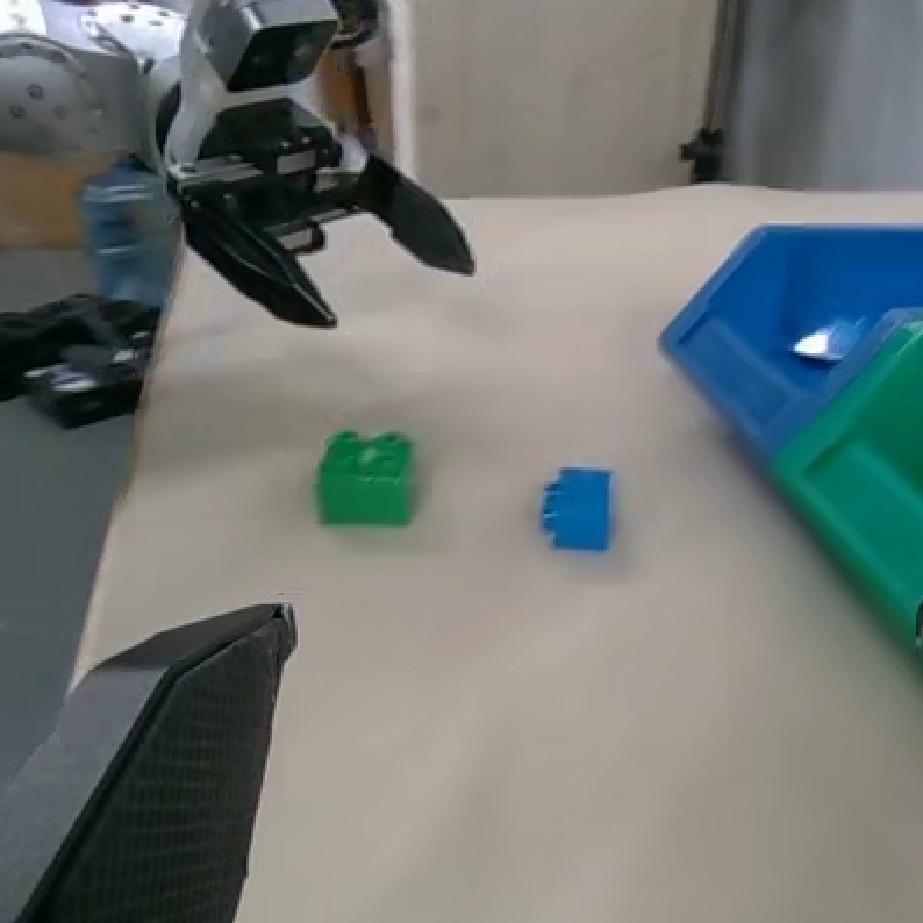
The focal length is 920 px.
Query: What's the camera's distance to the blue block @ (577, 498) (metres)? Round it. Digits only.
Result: 0.31
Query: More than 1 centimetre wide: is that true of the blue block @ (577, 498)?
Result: yes
